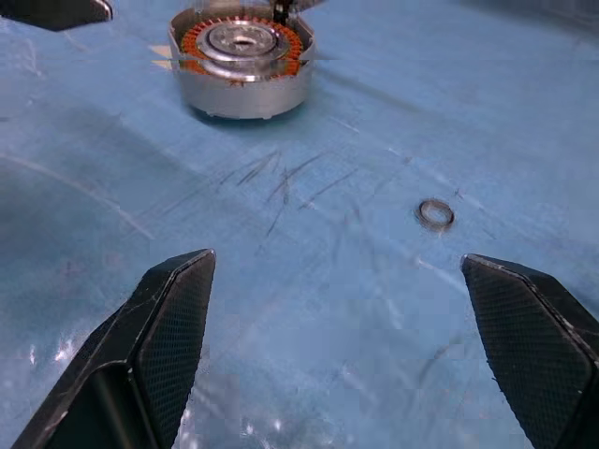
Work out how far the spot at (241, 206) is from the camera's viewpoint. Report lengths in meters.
around 0.183 meters
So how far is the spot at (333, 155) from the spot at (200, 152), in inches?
around 2.9 inches
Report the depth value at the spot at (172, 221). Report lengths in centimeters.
around 17.3 centimeters
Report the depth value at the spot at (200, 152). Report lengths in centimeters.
around 20.5 centimeters
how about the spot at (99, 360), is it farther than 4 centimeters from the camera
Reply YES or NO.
YES
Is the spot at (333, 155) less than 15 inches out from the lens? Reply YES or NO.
YES
